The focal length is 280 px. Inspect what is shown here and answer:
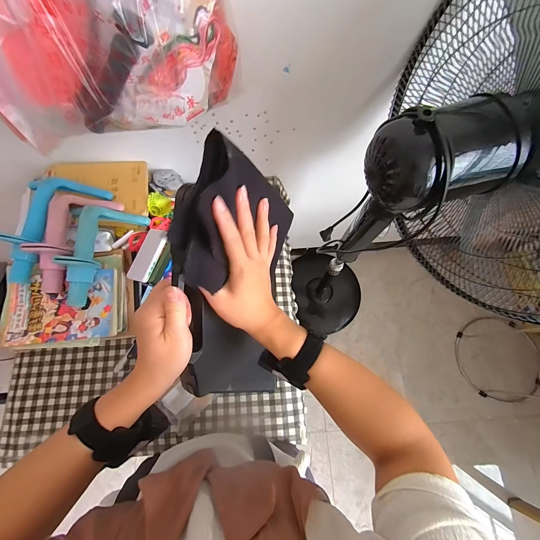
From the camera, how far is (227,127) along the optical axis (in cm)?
61.6

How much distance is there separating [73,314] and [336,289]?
3.780 ft

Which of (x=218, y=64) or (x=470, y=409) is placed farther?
(x=470, y=409)

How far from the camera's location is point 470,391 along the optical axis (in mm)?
1211

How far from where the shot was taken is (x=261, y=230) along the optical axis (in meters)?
0.331

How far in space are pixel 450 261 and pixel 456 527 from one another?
44.6cm

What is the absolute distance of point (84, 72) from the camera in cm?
38.0

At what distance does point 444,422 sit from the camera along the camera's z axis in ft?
3.870

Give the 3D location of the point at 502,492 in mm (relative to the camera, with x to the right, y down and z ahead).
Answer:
(898, 856, 1064)

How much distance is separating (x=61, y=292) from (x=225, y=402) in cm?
41.6

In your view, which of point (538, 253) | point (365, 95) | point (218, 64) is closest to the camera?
point (538, 253)

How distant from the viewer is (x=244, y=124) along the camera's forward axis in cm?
61.1

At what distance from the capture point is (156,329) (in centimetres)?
27.5

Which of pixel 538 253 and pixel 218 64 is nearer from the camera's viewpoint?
pixel 538 253

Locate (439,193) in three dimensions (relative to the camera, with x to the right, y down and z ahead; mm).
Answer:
(188, -85, 306)

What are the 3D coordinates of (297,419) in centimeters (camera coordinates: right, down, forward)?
(5.8, 31.8, 58.8)

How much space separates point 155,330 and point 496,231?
530 millimetres

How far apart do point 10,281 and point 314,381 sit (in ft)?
2.162

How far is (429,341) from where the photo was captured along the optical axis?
1279 mm

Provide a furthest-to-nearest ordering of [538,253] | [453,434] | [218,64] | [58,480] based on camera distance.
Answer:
[453,434], [218,64], [538,253], [58,480]

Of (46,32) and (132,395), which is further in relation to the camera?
(46,32)

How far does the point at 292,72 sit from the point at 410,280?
1.125m

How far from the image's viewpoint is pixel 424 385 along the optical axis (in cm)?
121.7
